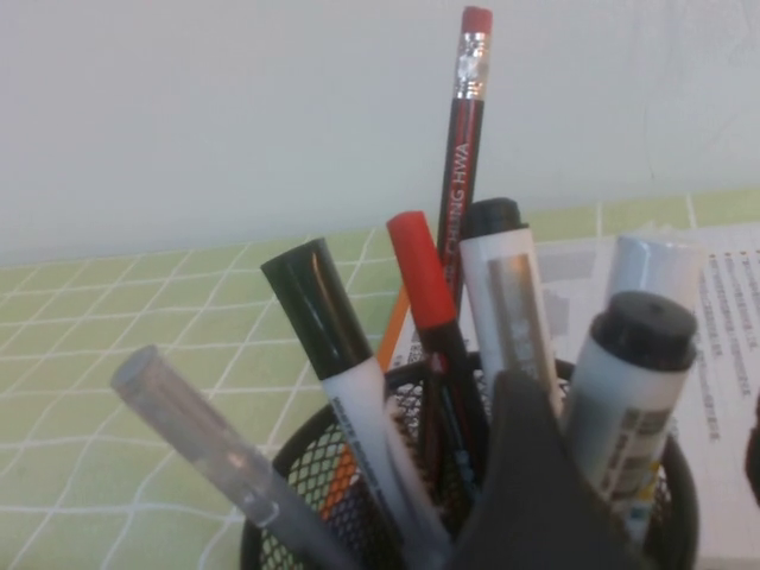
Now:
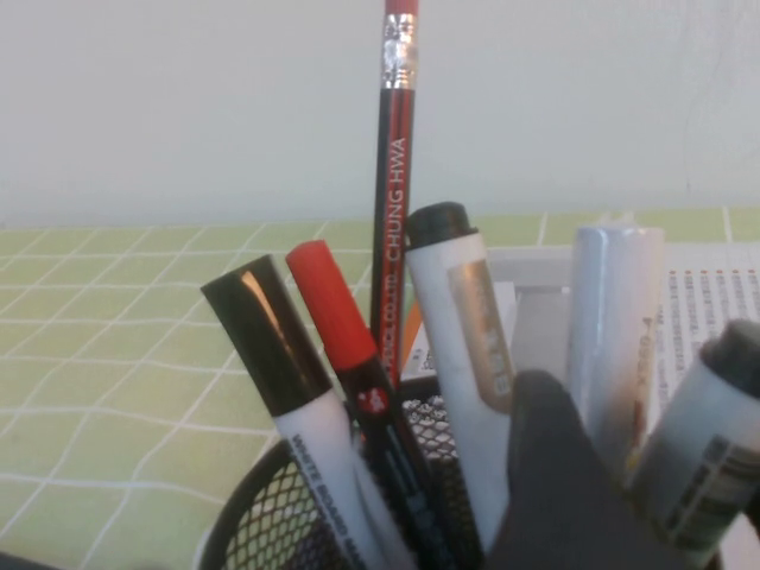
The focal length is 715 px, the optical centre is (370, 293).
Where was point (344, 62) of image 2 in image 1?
[313, 82]
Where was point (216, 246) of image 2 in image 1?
[204, 269]
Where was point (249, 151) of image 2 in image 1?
[229, 174]
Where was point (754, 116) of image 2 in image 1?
[710, 104]
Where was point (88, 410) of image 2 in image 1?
[89, 438]
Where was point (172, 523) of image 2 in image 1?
[175, 540]
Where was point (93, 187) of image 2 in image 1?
[80, 220]
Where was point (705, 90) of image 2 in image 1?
[661, 83]
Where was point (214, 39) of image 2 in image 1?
[185, 69]
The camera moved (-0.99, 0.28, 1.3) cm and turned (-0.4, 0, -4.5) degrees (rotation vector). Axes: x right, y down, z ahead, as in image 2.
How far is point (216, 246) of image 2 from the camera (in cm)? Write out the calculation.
In image 1: (204, 269)
Lens distortion: small
Without the rotation = (204, 269) rotated by (0.4, 0, 4.5) degrees = (207, 251)
Disparity in x = 207 - 216 = -9 px, too small to triangulate
Depth ~ 48.4 cm
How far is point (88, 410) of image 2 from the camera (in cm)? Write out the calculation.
In image 1: (89, 438)
Lens distortion: small
Without the rotation = (89, 438) rotated by (0.4, 0, 4.5) degrees = (79, 410)
Disparity in x = 79 - 88 = -9 px, too small to triangulate
Depth ~ 35.5 cm
